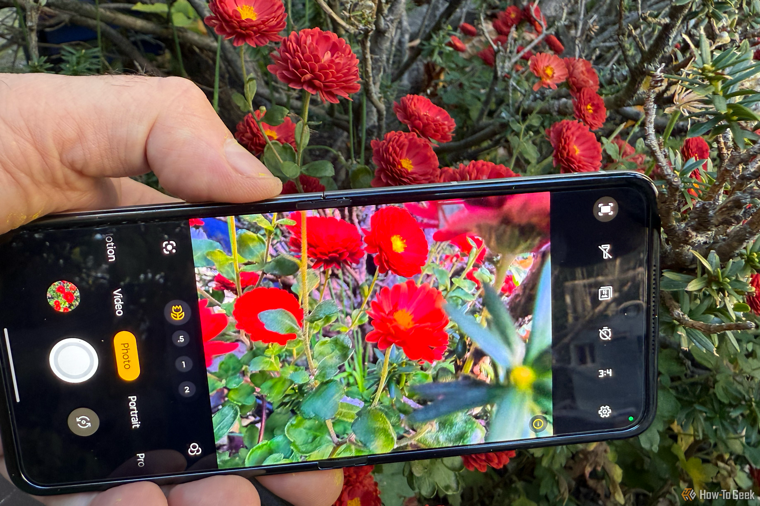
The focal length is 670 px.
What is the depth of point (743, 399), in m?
0.428
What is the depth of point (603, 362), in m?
0.394
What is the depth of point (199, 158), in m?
0.371
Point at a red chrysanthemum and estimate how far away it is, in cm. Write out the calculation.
Pixel: (317, 64)
Edge pixels: (276, 50), (358, 80)
Apparent size = √((358 − 276)² + (80 − 50)²) = 87 px
Actual size ≈ 4.6 cm
Distance from the camera = focal length × actual size ÷ apparent size = 670 × 4.6 ÷ 87 = 35.4 cm
